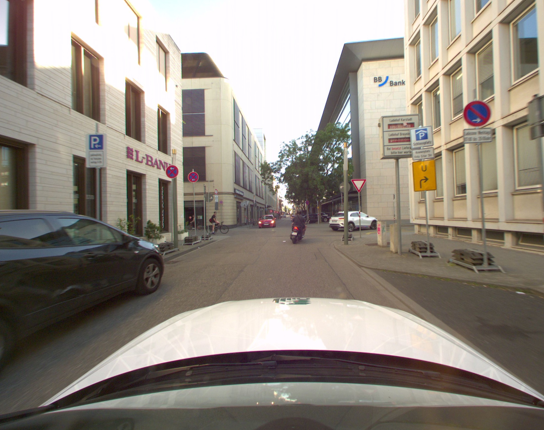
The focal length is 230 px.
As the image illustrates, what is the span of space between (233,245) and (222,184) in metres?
17.4

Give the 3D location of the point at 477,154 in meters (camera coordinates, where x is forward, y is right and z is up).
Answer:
(7.86, 7.60, 2.20)

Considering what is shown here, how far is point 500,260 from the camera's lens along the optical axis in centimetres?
551

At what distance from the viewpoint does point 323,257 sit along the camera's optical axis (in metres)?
7.60

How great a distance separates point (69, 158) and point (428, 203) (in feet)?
47.4

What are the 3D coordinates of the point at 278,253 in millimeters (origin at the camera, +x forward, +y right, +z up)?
(8546, 284, -1413)

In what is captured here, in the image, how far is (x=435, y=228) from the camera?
10.5 metres

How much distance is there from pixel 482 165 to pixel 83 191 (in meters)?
14.5

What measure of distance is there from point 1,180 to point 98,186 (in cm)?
297

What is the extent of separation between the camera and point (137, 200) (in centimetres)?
1164

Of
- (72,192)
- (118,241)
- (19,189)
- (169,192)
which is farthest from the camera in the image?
(169,192)

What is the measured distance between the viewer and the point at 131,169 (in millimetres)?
10696

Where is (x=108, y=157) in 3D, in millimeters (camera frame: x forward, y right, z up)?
(6483, -4381, 1527)

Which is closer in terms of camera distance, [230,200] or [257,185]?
[230,200]

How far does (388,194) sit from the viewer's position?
2900cm

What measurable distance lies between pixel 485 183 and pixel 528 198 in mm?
1685

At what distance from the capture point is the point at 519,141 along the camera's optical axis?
639cm

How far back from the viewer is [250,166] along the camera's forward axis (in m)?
40.7

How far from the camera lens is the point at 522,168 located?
6.36 meters

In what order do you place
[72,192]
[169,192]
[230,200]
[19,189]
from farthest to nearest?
[230,200], [169,192], [72,192], [19,189]

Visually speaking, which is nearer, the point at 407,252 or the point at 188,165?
the point at 407,252

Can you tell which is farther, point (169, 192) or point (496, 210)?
point (169, 192)

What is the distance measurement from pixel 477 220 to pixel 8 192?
14.6m
